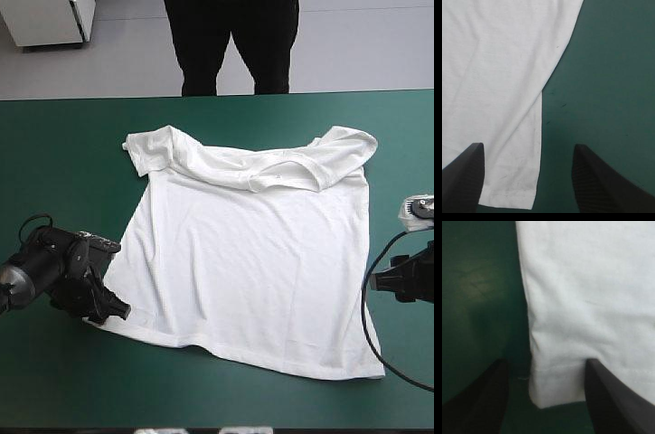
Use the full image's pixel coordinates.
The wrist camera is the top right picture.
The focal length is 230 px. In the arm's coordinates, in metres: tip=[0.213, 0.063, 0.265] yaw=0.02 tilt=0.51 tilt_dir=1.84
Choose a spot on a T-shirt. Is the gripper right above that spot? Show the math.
T-shirt: pixel (513, 185)
Spot straight below the gripper: (544, 142)
Offset right in the image ~ -0.040 m
Offset up in the image ~ -0.057 m
Image right, in the arm's axes = (cos(yaw), sin(yaw)) = (cos(0.02), sin(0.02)) = (1.000, 0.020)
Image up, in the arm's axes = (-sin(yaw), cos(yaw)) = (-0.020, 1.000)
Move = offset right * image right + offset up * image up = -0.040 * (1.000, 0.020) + (-0.057) * (-0.020, 1.000) = (-0.039, -0.058) m
New position = tip + move = (0.213, 0.063) + (-0.039, -0.058) = (0.174, 0.005) m
Distance to move = sqrt((-0.039)**2 + (-0.058)**2) = 0.070 m
Lined up (within 0.02 m)? 0.070 >= 0.02, so no
